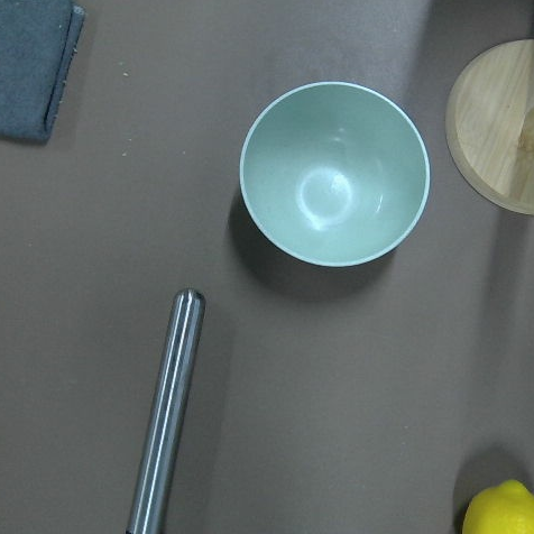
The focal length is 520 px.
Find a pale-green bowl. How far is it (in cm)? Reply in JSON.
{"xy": [337, 166], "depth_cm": 40.9}
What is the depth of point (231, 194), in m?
0.413
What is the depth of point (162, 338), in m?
0.394
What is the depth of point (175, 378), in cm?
37.2
